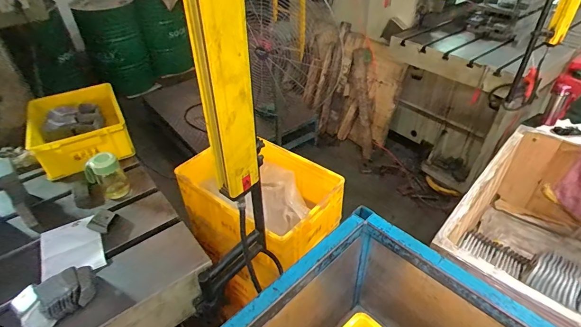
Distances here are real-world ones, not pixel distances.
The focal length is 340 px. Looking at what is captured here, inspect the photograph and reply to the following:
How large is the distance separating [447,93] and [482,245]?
1.160 m

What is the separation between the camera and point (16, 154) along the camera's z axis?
1134 millimetres

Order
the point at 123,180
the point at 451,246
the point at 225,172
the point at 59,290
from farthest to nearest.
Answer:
the point at 451,246 → the point at 123,180 → the point at 59,290 → the point at 225,172

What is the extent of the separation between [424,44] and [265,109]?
3.679 ft

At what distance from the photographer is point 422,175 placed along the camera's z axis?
8.846 feet

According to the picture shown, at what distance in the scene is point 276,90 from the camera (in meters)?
2.106

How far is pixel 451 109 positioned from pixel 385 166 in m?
0.688

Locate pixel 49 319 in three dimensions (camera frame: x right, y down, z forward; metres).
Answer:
(-0.487, 0.315, 0.695)

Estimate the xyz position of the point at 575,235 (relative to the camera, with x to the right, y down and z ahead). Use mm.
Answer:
(1710, 431, 2060)

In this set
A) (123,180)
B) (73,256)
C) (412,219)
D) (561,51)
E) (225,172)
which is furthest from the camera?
(412,219)

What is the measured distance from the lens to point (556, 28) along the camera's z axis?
59.16 inches

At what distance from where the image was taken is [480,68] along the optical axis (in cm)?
198.6

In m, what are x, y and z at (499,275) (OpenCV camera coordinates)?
(0.766, 0.410, 1.256)

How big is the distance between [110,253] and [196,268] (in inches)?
8.87

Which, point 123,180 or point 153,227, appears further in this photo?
point 123,180

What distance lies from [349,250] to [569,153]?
1.838 m

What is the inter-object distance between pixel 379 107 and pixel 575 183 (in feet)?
4.702

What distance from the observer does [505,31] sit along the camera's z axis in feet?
7.355

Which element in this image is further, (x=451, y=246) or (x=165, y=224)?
(x=451, y=246)

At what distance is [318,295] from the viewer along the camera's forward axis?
0.818m

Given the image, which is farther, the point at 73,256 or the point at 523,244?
the point at 523,244

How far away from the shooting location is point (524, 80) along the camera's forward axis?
1.736 metres

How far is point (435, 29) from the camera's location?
2432mm
